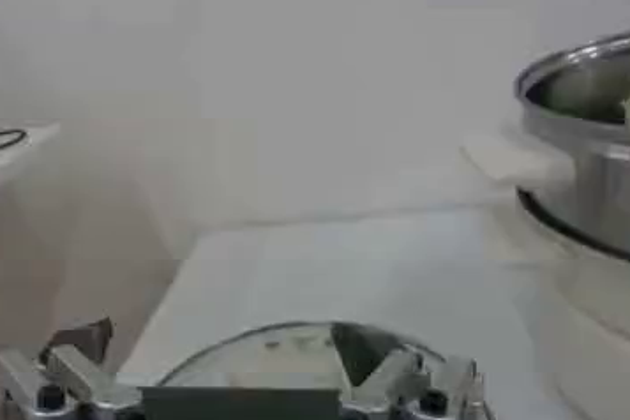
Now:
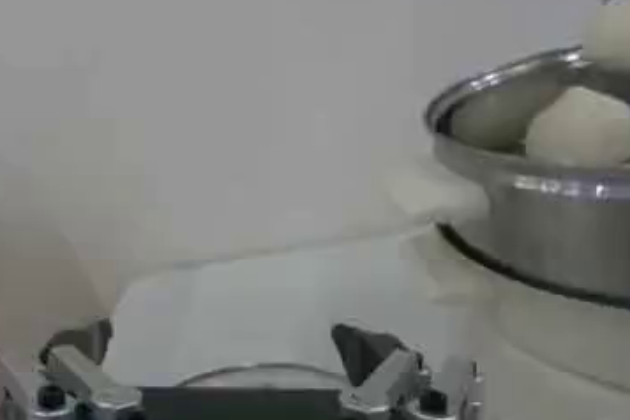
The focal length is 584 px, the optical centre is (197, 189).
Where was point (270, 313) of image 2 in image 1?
[339, 275]
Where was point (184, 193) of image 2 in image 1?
[260, 153]
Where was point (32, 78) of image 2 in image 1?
[121, 34]
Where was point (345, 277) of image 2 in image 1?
[416, 247]
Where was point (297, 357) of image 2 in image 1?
[366, 318]
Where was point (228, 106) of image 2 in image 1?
[311, 70]
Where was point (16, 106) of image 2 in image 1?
[104, 61]
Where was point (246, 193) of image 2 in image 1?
[322, 157]
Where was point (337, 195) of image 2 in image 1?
[415, 165]
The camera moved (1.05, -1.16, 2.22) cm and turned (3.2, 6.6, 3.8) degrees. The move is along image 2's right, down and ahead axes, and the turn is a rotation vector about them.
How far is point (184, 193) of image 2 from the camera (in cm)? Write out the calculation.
In image 1: (260, 153)
Lens distortion: small
Without the rotation = (260, 153) rotated by (-3.2, -6.6, -3.8) degrees = (191, 184)
Shift in y = 184 - 193 = -9 px, too small to triangulate
Estimated depth ≈ 78.5 cm
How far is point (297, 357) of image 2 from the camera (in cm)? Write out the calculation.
In image 1: (366, 318)
Lens distortion: small
Without the rotation = (366, 318) rotated by (-3.2, -6.6, -3.8) degrees = (306, 339)
Shift in y = 339 - 357 = -18 px
Pixels from centre = 339 - 189 = 150 px
Depth = (focal length × move down - pixels from centre × move ahead) / shift = (584 × (-1.16) - 150 × 2.22) / (-18) = (-677.44 - 333) / (-18) = -1010.44 / (-18) = 56.1 cm
